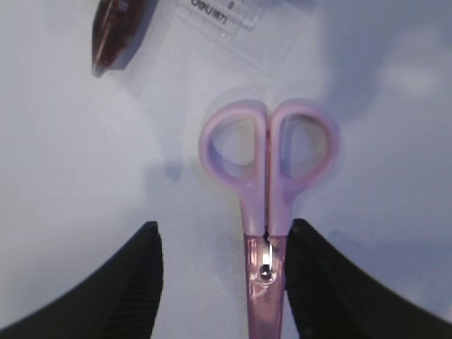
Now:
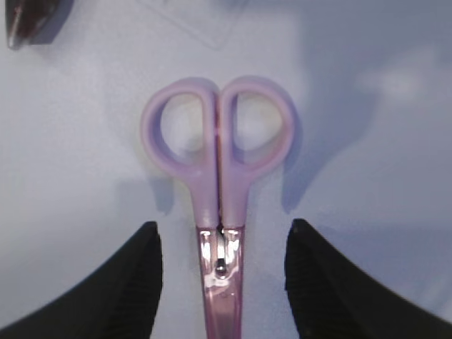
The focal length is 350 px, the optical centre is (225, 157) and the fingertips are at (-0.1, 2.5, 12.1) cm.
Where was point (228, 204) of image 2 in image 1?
[274, 215]
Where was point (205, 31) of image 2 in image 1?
[260, 59]
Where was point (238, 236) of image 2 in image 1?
[281, 244]
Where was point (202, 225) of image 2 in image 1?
[250, 233]
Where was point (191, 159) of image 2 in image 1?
[243, 173]
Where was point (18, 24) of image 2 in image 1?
[100, 55]
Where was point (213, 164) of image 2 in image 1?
[262, 178]
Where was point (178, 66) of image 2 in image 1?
[235, 90]
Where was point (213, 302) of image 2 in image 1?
[256, 305]
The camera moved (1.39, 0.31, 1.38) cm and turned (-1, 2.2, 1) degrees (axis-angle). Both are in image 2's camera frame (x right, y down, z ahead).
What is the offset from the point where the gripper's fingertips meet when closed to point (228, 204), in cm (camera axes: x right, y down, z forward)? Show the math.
Match in image 1: (274, 215)
Lens distortion: small
Without the rotation = (274, 215) rotated by (1, -2.2, -1) degrees = (261, 208)
Disparity in x = 261 - 228 = 33 px
Pixels from centre = 261 - 225 = 36 px
Depth = (focal length × move right - pixels from centre × move ahead) / disparity = (350 × 1.39 - 36 × 1.38) / 33 = (486.5 - 49.68) / 33 = 436.82 / 33 = 13.2 cm
Right of the camera = (x - centre x) × depth / focal length = (228 - 225) × 13.2 / 350 = 0.1 cm
Down from the camera = (y - centre y) × depth / focal length = (204 - 157) × 13.2 / 350 = 1.8 cm
Offset = (right, down, depth) - fingertips = (0.1, 1.8, 13.2) - (-0.1, 2.5, 12.1) = (0.2, -0.7, 1.1) cm
Between the fingers? maybe
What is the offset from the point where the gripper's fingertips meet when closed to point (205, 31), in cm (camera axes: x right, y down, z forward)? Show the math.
Match in image 1: (260, 59)
Lens distortion: small
Without the rotation = (260, 59) rotated by (1, -2.2, -1) degrees = (245, 52)
Disparity in x = 245 - 205 = 40 px
Pixels from centre = 245 - 225 = 20 px
Depth = (focal length × move right - pixels from centre × move ahead) / disparity = (350 × 1.39 - 20 × 1.38) / 40 = (486.5 - 27.6) / 40 = 458.9 / 40 = 11.5 cm
Right of the camera = (x - centre x) × depth / focal length = (205 - 225) × 11.5 / 350 = -0.7 cm
Down from the camera = (y - centre y) × depth / focal length = (31 - 157) × 11.5 / 350 = -4.1 cm
Offset = (right, down, depth) - fingertips = (-0.7, -4.1, 11.5) - (-0.1, 2.5, 12.1) = (-0.6, -6.6, -0.6) cm
Between the fingers? no
